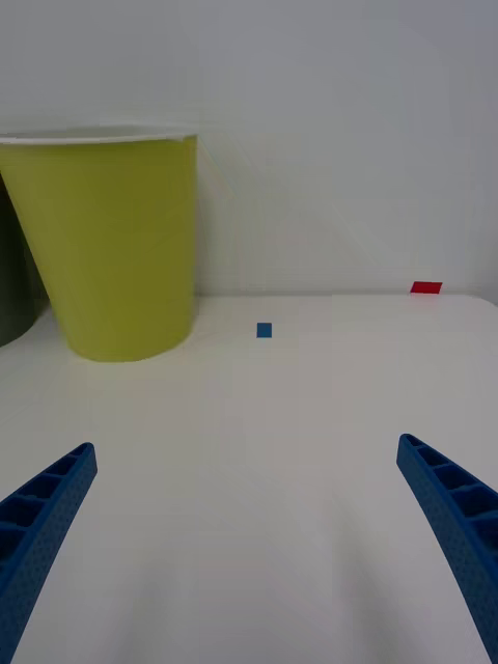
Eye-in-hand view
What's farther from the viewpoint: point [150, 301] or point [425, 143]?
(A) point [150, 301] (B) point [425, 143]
(B)
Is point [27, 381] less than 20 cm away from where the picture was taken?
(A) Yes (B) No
(B)
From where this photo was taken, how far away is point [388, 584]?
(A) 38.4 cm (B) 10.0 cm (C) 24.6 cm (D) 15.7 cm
(C)
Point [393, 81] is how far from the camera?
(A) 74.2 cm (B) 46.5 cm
(B)
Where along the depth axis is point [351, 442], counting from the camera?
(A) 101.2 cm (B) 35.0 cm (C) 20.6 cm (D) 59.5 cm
(B)
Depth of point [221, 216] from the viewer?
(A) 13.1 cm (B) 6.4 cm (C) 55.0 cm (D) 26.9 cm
(C)
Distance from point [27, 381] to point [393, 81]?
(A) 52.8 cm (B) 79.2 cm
(A)
